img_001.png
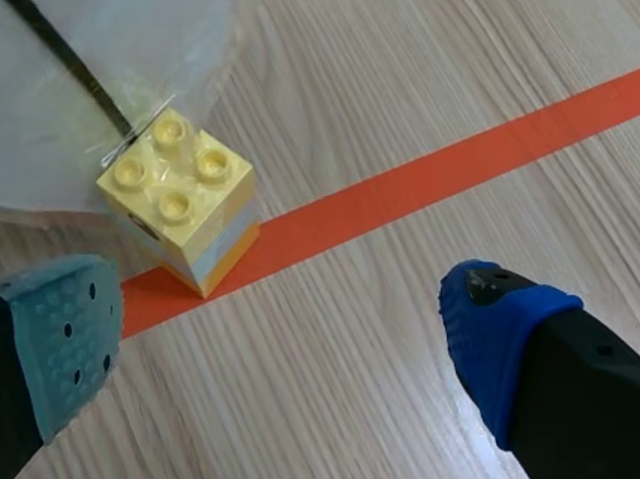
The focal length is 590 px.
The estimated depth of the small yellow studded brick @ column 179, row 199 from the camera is 16.7 cm.
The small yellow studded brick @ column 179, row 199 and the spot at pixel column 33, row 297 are 6.9 cm apart.
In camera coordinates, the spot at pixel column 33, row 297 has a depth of 10.2 cm.
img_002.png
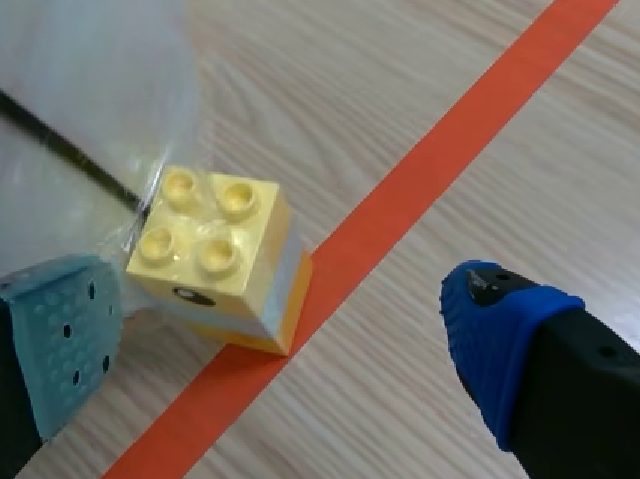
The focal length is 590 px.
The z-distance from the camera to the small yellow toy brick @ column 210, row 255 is 14.6 cm.
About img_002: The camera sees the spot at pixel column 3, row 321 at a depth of 9.6 cm.
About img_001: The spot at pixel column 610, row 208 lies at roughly 23.9 cm from the camera.
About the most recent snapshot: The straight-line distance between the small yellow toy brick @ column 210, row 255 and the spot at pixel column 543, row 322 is 8.1 cm.
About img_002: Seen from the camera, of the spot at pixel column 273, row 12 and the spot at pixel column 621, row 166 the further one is the spot at pixel column 273, row 12.
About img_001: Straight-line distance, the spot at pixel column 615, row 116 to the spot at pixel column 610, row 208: 4.5 cm.
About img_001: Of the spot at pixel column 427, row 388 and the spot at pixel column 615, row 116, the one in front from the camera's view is the spot at pixel column 427, row 388.
